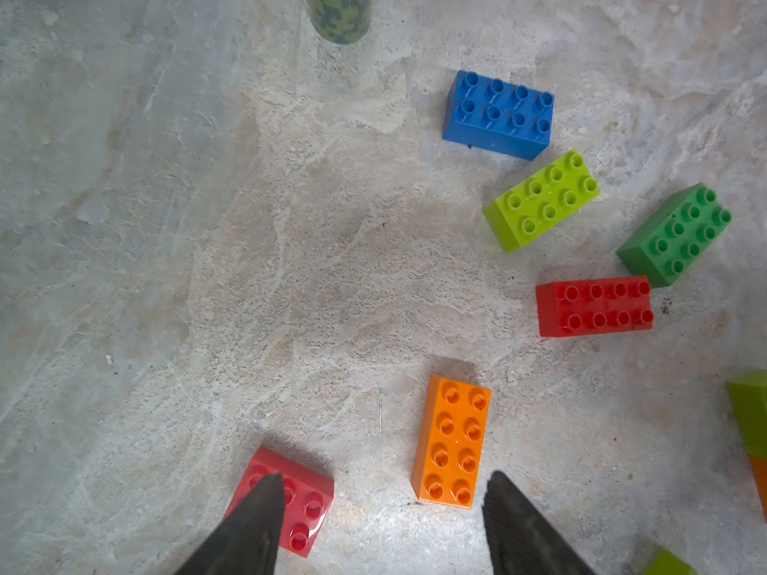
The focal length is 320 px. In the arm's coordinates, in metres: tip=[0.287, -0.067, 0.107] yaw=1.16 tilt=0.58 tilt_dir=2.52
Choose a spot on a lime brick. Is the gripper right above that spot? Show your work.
Lime brick: at (559, 188)
Spot straight below the gripper: (363, 409)
Gap right in the picture ~ 0.116 m
Gap up in the picture ~ 0.121 m
Picture right, in the arm's axes = (cos(yaw), sin(yaw)) = (cos(1.16), sin(1.16)) = (0.399, 0.917)
Picture up, in the arm's axes = (-sin(yaw), cos(yaw)) = (-0.917, 0.399)
Move = gap right * picture right + gap up * picture up = 0.116 * (0.399, 0.917) + 0.121 * (-0.917, 0.399) = (-0.065, 0.155) m
New position = tip + move = (0.287, -0.067) + (-0.065, 0.155) = (0.222, 0.088) m
Length of the move = sqrt((-0.065)**2 + 0.155**2) = 0.168 m
Lined up (within 0.02 m)? 0.168 >= 0.02, so no
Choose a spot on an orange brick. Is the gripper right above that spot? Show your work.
Orange brick: at (443, 479)
Spot straight below the gripper: (363, 409)
Gap right in the picture ~ 0.042 m
Gap up in the picture ~ -0.032 m
Picture right, in the arm's axes = (cos(yaw), sin(yaw)) = (cos(1.16), sin(1.16)) = (0.399, 0.917)
Picture up, in the arm's axes = (-sin(yaw), cos(yaw)) = (-0.917, 0.399)
Move = gap right * picture right + gap up * picture up = 0.042 * (0.399, 0.917) + (-0.032) * (-0.917, 0.399) = (0.046, 0.026) m
New position = tip + move = (0.287, -0.067) + (0.046, 0.026) = (0.333, -0.041) m
Length of the move = sqrt(0.046**2 + 0.026**2) = 0.053 m
Lined up (within 0.02 m)? 0.053 >= 0.02, so no
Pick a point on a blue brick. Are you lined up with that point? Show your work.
Blue brick: at (498, 114)
Spot straight below the gripper: (363, 409)
Gap right in the picture ~ 0.077 m
Gap up in the picture ~ 0.160 m
Picture right, in the arm's axes = (cos(yaw), sin(yaw)) = (cos(1.16), sin(1.16)) = (0.399, 0.917)
Picture up, in the arm's axes = (-sin(yaw), cos(yaw)) = (-0.917, 0.399)
Move = gap right * picture right + gap up * picture up = 0.077 * (0.399, 0.917) + 0.160 * (-0.917, 0.399) = (-0.116, 0.134) m
New position = tip + move = (0.287, -0.067) + (-0.116, 0.134) = (0.171, 0.067) m
Length of the move = sqrt((-0.116)**2 + 0.134**2) = 0.177 m
Lined up (within 0.02 m)? 0.177 >= 0.02, so no
